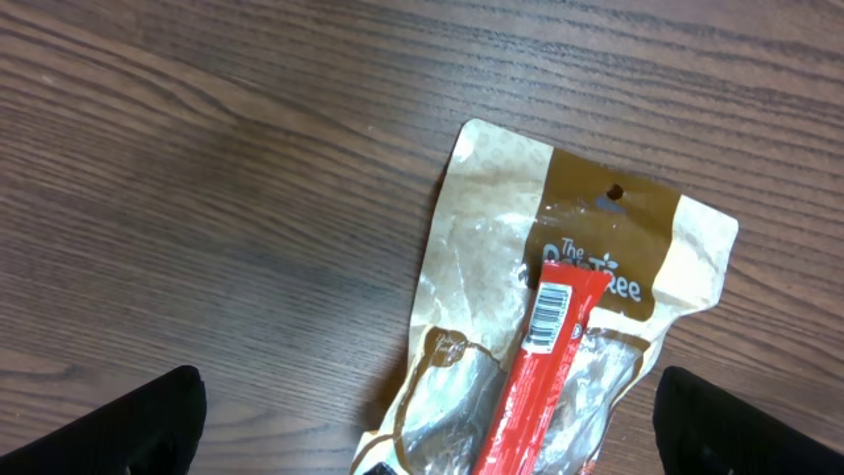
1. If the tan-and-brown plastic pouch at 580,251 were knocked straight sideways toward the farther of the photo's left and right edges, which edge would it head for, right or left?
Left.
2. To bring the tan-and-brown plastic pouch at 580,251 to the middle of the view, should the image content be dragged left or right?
Left.
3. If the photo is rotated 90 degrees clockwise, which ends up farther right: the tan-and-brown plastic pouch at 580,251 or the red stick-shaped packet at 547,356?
The tan-and-brown plastic pouch.
